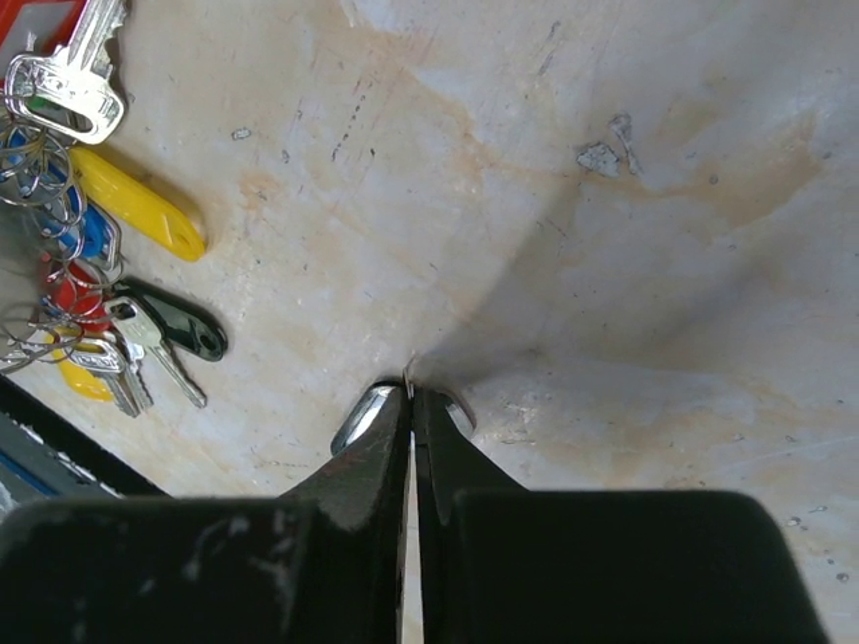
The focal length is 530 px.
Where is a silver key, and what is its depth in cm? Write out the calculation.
Location: (132, 321)
Opposite edges: (111, 300), (198, 387)
Span in the image = sqrt((198 - 111)^2 + (387 - 300)^2) = 123 px
True span ≈ 4.4 cm
Depth = focal length * true span / span in the image = 530 * 4.4 / 123 = 19.0 cm
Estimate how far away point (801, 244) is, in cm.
9.4
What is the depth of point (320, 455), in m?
0.196
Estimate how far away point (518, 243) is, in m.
0.116
